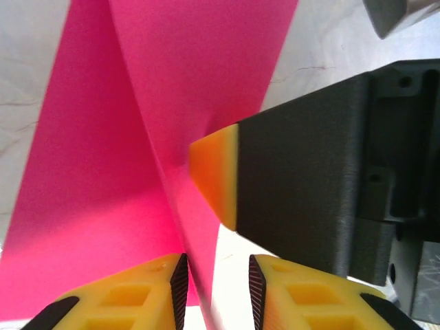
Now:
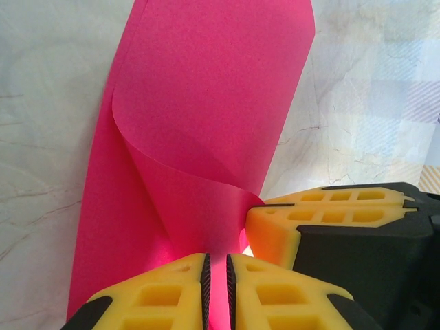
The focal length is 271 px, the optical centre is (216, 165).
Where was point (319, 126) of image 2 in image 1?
[324, 67]
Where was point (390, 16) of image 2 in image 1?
out of view
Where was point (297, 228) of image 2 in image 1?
moved
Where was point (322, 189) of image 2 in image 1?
hidden
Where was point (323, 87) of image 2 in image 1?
[325, 23]
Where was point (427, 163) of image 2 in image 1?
out of view
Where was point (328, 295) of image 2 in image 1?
on the gripper
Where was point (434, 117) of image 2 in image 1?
out of view
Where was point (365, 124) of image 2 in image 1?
hidden
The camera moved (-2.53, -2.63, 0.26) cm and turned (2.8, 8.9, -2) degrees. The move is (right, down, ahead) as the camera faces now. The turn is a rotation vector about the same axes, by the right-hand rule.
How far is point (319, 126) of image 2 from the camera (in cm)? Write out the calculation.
Match in image 1: (324, 67)
Lens distortion: small
With the camera's turn undone = (324, 67) rotated by (-2.8, -8.9, 2) degrees = (279, 89)
Parallax in x = 279 - 319 = -40 px
Pixels from centre = 279 - 216 = 63 px
Depth = (focal length × move right - pixels from centre × move ahead) / parallax = (271 × (-2.53) - 63 × 0.26) / (-40) = (-685.63 - 16.38) / (-40) = -702.01 / (-40) = 17.6 cm
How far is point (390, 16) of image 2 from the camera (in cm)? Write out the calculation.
Match in image 1: out of view, so can't triangulate
Depth by eye ≈ 22.0 cm
